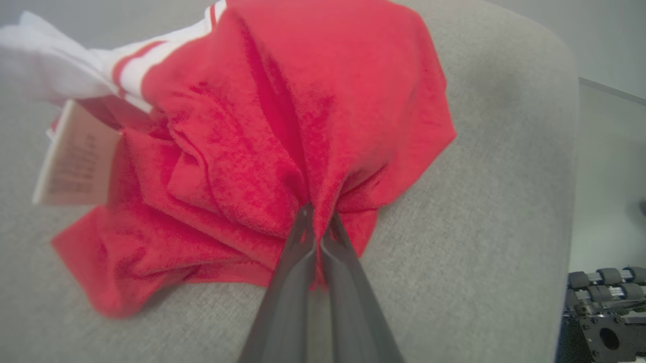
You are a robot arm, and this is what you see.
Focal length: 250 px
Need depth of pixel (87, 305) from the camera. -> 4.1 in
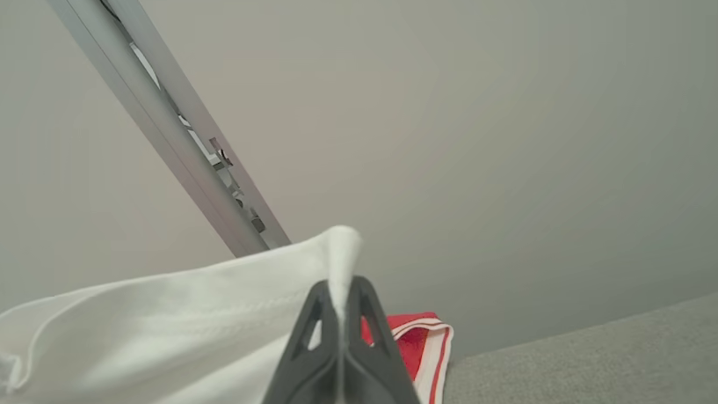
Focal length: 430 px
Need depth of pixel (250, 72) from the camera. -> 15.2 in
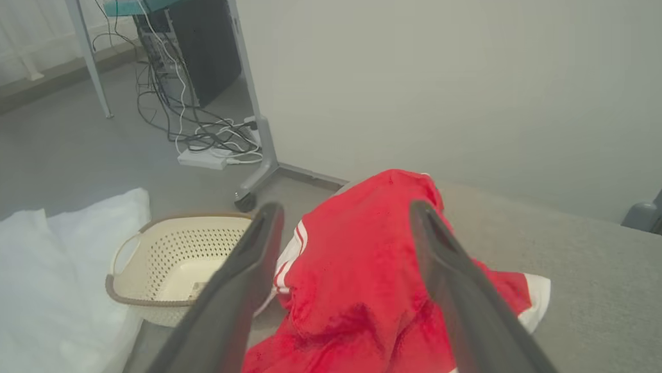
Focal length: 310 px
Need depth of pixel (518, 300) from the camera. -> 9.4 in
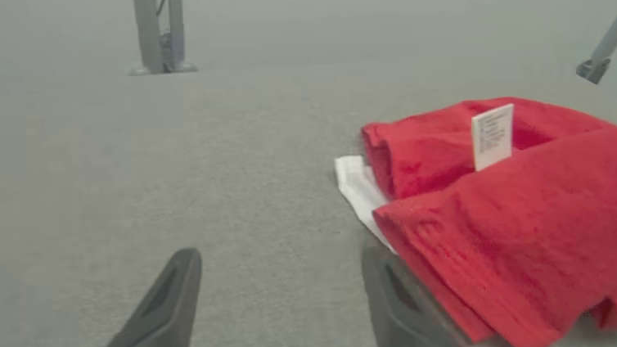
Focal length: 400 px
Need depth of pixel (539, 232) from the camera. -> 8.3 in
